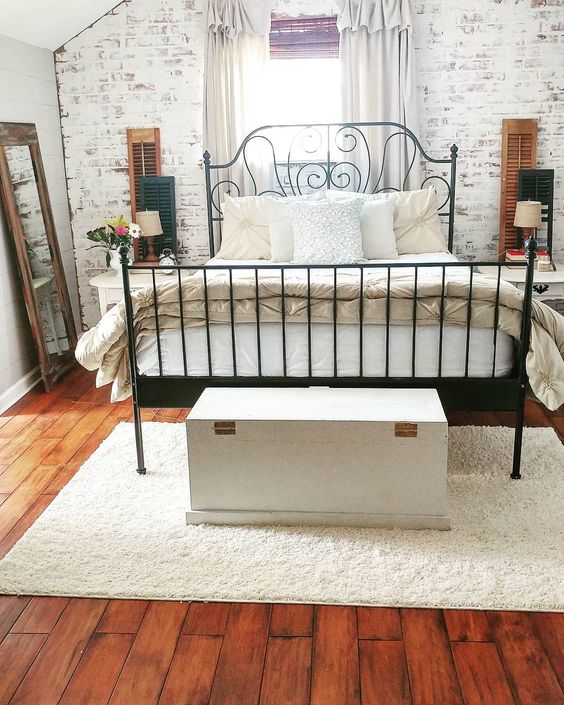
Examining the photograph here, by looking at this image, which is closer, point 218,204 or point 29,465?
point 29,465

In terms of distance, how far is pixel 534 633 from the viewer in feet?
7.06

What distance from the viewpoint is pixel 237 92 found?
15.8 ft

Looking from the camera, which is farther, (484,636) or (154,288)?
(154,288)

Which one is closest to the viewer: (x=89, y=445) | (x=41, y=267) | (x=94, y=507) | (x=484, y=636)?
(x=484, y=636)

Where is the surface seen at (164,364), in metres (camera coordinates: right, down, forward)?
(-0.49, 0.05, 3.12)

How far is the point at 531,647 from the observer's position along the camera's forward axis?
82.4 inches

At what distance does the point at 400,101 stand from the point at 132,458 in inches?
112

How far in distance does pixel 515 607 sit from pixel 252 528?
36.8 inches

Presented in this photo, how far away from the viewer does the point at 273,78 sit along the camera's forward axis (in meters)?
4.94

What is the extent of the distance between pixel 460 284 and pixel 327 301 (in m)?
0.52

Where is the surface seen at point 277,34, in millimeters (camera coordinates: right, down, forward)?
(-29, -2044, 4832)

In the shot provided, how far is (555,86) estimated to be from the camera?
4750 mm

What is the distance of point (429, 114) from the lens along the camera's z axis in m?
4.84

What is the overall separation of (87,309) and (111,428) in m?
1.82

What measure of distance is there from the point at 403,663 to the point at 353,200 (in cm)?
278

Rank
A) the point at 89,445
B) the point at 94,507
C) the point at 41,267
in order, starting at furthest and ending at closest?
the point at 41,267
the point at 89,445
the point at 94,507

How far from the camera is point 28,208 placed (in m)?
4.37

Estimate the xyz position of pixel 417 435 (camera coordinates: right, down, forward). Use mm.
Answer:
(462, 283, 2564)

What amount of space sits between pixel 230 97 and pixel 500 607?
11.9ft

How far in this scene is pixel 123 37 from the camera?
16.0 ft

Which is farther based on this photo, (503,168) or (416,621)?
(503,168)

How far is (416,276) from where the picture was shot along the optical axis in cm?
292
